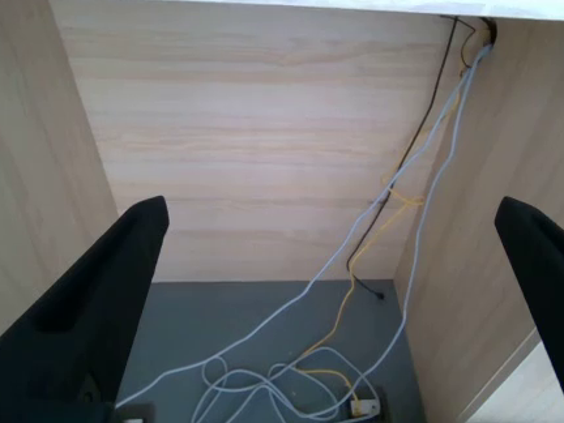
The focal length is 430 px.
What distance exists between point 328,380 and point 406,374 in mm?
209

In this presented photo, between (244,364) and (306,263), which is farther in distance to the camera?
(306,263)

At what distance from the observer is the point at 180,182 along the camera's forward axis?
3.394 ft

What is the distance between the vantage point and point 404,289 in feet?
3.963

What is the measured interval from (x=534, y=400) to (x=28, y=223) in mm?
929

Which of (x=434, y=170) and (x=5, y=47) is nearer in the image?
(x=5, y=47)

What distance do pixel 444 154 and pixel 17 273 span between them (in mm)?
841

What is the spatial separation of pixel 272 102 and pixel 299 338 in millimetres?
638

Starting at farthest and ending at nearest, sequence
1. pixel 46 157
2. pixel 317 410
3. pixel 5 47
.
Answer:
pixel 317 410, pixel 46 157, pixel 5 47

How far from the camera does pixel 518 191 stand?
2.262 ft

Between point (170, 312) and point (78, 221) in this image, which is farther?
point (170, 312)

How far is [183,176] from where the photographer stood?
3.355 feet

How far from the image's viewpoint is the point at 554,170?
0.607 m

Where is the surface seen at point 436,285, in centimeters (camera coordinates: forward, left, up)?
(99.5, -36.5, -17.4)

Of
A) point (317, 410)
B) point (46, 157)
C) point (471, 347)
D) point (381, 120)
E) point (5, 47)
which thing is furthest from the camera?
point (317, 410)

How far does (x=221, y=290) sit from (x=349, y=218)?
17.13 inches

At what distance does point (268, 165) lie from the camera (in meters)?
1.008

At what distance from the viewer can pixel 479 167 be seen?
0.811 metres

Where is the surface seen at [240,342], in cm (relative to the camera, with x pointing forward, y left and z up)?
(117.2, 10.6, -35.6)

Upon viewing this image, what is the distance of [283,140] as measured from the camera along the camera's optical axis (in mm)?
964

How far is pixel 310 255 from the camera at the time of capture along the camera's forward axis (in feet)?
4.019

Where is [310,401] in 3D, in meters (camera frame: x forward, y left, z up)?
(1.073, -0.074, -0.478)

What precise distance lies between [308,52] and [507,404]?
757 millimetres
